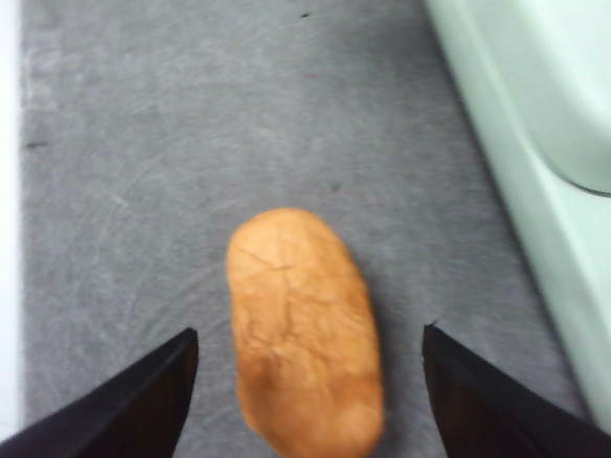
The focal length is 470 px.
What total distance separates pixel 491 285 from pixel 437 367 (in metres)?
0.112

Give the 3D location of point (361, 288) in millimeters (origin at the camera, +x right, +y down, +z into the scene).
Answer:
(19, 21, 164)

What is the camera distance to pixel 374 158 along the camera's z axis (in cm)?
22.8

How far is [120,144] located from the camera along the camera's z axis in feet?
0.735

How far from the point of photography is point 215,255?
20.6 cm

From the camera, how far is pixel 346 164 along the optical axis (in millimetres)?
226

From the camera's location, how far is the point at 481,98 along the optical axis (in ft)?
0.643

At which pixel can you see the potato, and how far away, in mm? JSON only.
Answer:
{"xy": [303, 337], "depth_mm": 148}

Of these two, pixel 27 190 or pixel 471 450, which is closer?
pixel 471 450

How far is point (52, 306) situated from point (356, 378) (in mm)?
129

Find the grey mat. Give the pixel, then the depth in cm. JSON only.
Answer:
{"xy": [177, 137], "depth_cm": 22.7}

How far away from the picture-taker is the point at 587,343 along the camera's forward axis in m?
0.158

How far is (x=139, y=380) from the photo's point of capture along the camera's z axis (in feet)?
0.303

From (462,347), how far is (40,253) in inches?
6.98

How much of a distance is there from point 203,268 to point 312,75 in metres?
0.115

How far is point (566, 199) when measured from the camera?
16.3 cm

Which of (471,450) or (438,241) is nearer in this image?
(471,450)

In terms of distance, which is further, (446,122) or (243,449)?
(446,122)

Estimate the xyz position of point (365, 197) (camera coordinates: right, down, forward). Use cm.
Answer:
(2.8, -1.5, 22.0)
